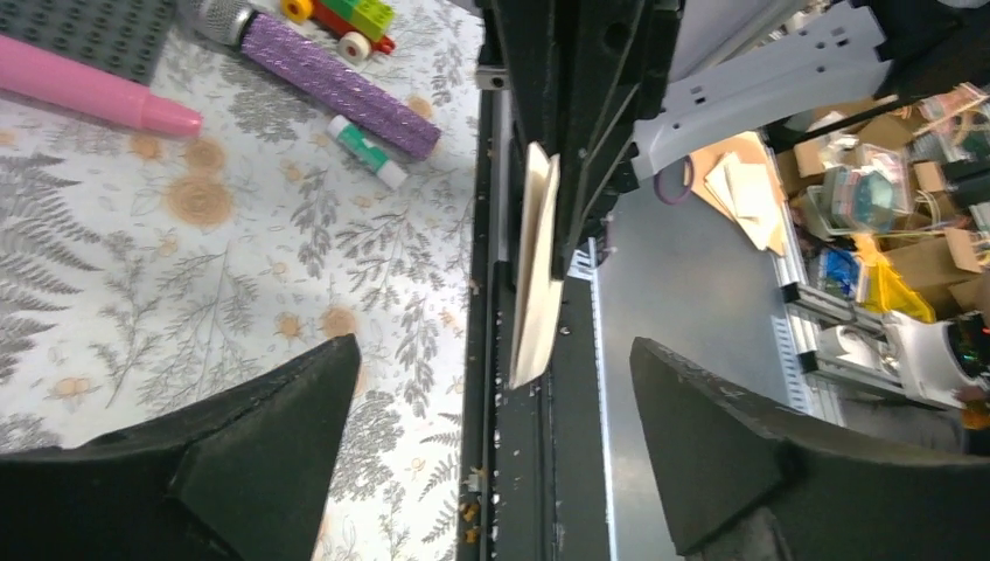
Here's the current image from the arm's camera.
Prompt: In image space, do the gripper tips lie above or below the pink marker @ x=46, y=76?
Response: below

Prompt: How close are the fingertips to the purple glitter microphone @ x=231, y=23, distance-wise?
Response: 41.6 cm

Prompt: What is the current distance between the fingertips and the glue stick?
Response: 37.1 cm

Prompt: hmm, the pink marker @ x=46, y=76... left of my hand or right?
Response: left

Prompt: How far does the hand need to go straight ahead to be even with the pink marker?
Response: 24.1 cm

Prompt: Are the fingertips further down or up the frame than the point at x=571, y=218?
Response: down

